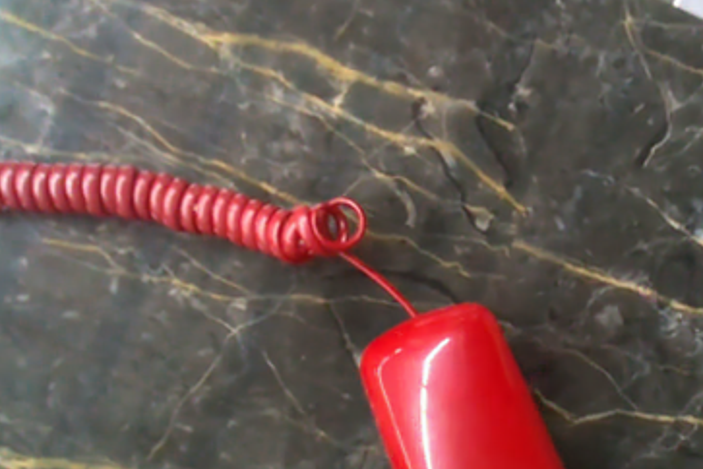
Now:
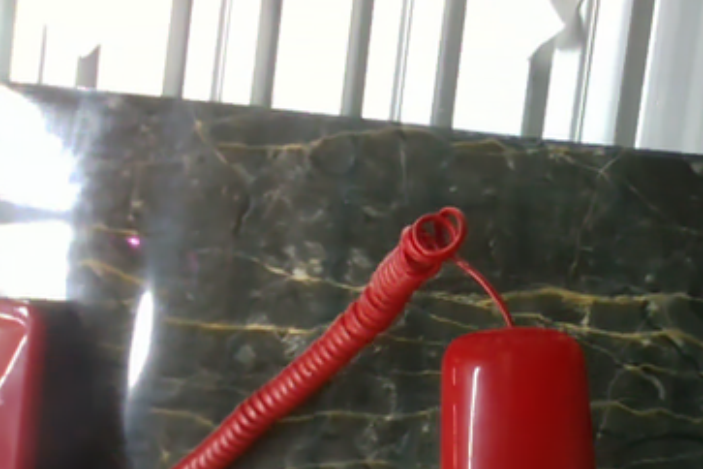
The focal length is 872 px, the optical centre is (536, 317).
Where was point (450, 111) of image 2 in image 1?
out of view
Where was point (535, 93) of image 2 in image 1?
out of view
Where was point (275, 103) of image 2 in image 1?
out of view
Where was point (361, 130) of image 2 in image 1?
out of view
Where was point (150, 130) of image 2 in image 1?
out of view
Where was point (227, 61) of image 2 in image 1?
out of view
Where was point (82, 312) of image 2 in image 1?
out of view
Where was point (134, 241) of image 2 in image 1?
out of view
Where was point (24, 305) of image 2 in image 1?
out of view
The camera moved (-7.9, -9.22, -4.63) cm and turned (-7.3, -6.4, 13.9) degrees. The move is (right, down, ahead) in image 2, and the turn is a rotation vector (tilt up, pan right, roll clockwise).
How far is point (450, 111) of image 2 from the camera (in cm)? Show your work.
Match in image 1: out of view, so can't triangulate
Depth by eye ≈ 38.1 cm
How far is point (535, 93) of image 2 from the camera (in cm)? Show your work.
Match in image 1: out of view, so can't triangulate
Depth by eye ≈ 37.8 cm
